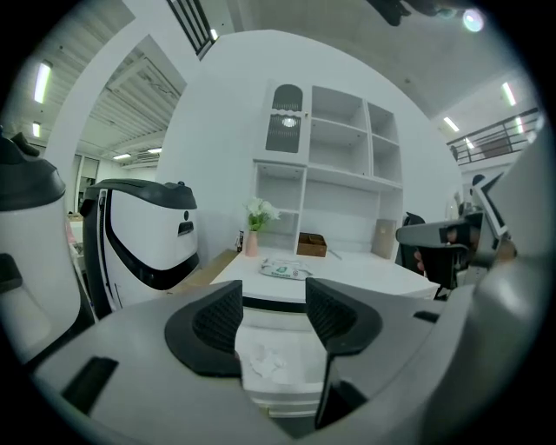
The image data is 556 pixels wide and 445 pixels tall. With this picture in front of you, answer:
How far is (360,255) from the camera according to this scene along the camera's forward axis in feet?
2.67

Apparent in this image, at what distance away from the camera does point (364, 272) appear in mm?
532

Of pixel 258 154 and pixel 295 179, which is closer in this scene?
pixel 258 154

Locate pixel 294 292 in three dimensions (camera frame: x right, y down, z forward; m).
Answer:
(0.049, 0.217, 0.358)

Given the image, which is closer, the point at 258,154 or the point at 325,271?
the point at 325,271

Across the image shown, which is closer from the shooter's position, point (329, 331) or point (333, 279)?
point (329, 331)

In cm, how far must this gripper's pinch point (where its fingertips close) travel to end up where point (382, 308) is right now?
7.8

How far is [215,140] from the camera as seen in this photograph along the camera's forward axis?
2.871 ft

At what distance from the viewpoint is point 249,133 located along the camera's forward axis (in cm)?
86.7

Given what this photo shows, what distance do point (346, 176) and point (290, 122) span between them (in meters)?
0.45

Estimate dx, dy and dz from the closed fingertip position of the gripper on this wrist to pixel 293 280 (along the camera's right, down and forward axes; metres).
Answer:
(0.047, 0.161, 0.325)

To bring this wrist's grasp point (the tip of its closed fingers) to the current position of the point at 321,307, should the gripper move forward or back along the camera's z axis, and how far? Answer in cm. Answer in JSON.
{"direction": "back", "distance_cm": 3.6}

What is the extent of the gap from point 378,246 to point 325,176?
2.169 ft

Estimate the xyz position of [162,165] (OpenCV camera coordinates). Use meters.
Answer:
(-1.020, -0.483, 0.894)

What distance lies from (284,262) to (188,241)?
0.56m

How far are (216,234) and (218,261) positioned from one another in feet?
1.05

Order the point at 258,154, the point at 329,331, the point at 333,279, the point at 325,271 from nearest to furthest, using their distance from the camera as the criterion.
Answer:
the point at 329,331
the point at 333,279
the point at 325,271
the point at 258,154

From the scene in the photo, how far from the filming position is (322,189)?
902 millimetres

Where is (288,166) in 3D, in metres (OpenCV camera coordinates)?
(0.060, -0.283, 0.663)

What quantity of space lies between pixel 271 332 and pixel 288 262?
0.27 metres

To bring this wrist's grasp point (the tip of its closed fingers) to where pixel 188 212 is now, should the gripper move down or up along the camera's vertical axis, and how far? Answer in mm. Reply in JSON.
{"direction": "up", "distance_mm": 93}

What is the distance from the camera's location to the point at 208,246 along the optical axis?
927mm

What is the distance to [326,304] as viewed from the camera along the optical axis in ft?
0.23

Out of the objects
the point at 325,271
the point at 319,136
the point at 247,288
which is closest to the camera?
the point at 247,288

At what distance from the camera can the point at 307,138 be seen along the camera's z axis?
640 millimetres

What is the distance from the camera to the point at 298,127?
63.7cm

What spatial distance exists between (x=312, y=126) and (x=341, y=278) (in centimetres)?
86.5
